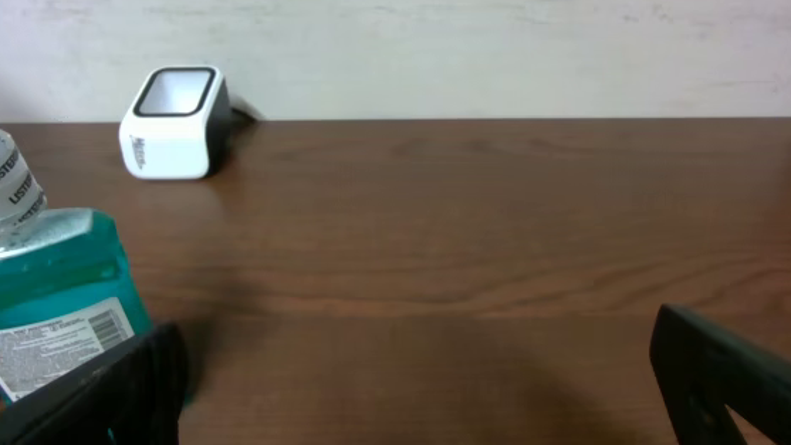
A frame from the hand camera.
[INFO] the teal mouthwash bottle lateral offset from the gripper axis (inches): 5.8 to the left
[INFO] approach-axis distance from the fingertips to the teal mouthwash bottle (inches): 3.0
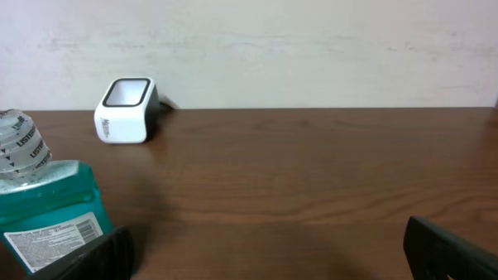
[INFO] the teal mouthwash bottle lateral offset from the gripper axis (inches): 5.8 to the left
[INFO] approach-axis distance from the fingertips to the teal mouthwash bottle (inches): 3.0
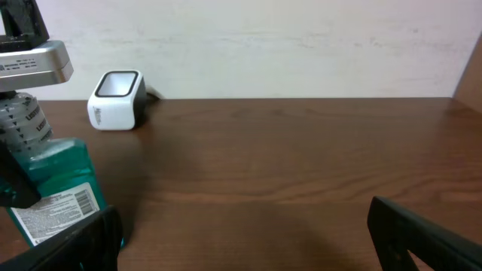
[INFO] the teal mouthwash bottle lateral offset from the gripper axis (inches): 5.5 to the left
[INFO] approach-axis distance from the fingertips to the teal mouthwash bottle (inches): 3.4
